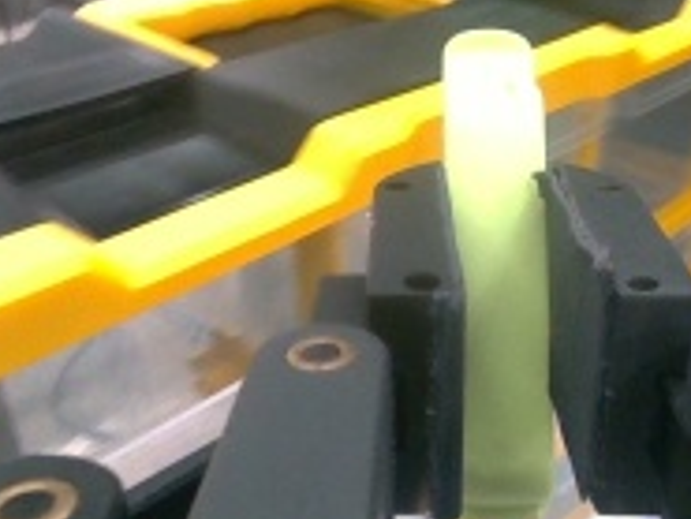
Which is farther out, the pale green strip at 498,259 or point 300,181? Answer in JSON.

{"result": "point 300,181"}

Tell me how far into the scene point 237,113 sits, measured from the camera. Report lengths in centimetres. Answer in JSON.

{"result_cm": 21.6}

Report the depth value at point 689,319. Report lengths in centimetres. Answer in JSON.

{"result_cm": 8.1}

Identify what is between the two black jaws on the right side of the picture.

It is a pale green, strip-like object with a rounded top end.

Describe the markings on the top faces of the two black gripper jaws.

Small round dark holes

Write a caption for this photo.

A black robotic gripper holds a pale green strip upright in front of a black and yellow plastic surface.

